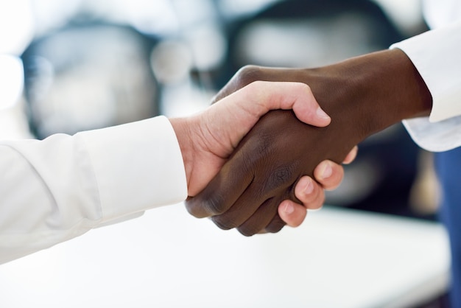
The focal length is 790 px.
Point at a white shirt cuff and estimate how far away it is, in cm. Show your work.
Location: (136, 166)
Edges: (82, 132), (183, 200)
Size in the image = sqrt((183 - 82)^2 + (200 - 132)^2) = 122 px
True size: about 9.5 cm
Distance = focal length * true size / size in the image = 790 * 9.5 / 122 = 61.5 cm
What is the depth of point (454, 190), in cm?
78.2
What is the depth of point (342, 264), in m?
0.874
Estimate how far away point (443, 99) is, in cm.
65.8
